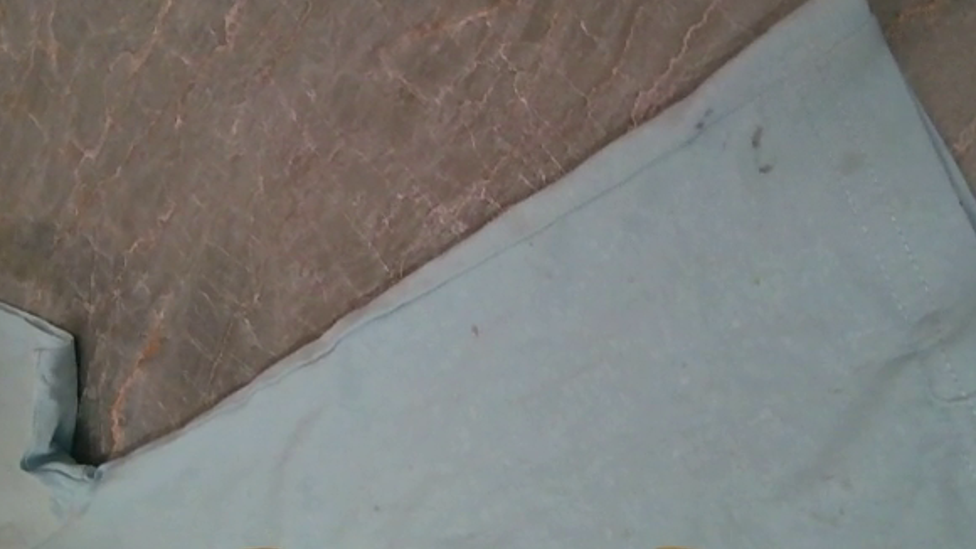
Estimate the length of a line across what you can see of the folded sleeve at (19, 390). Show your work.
Physical span ≈ 15.6 cm
Endpoints: (12, 306), (32, 546)
Span in pixels = √((32 − 12)² + (546 − 306)²) = 241 px
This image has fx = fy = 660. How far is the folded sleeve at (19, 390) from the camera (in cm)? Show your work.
Depth = focal length × physical span ÷ span in pixels = 660 × 15.6 ÷ 241 = 42.7 cm
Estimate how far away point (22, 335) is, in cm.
39.5
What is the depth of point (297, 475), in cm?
28.4
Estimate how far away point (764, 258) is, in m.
0.178
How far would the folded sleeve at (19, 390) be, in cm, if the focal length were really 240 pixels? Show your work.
Depth = focal length × physical span ÷ span in pixels = 240 × 15.6 ÷ 241 = 15.5 cm
